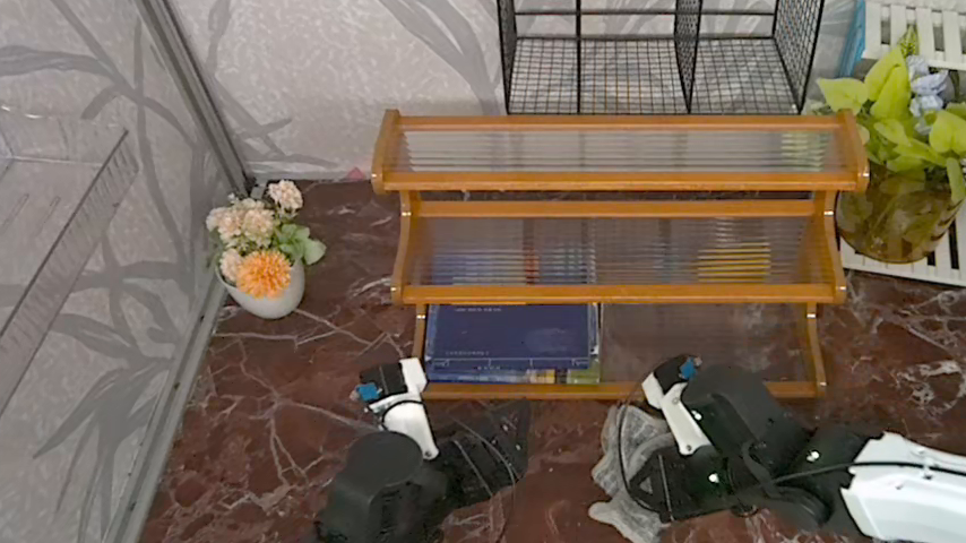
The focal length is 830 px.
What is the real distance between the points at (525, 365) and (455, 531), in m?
0.201
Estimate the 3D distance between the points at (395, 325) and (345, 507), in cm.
49.6
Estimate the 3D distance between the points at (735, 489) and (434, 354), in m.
0.428
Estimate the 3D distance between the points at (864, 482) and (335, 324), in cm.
72.1
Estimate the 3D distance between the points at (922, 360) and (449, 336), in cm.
58.6
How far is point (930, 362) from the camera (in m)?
1.039
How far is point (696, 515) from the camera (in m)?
0.754
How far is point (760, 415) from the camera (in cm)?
67.0
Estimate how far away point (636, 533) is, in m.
0.797
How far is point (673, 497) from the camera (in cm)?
74.3
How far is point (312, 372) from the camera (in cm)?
102.5
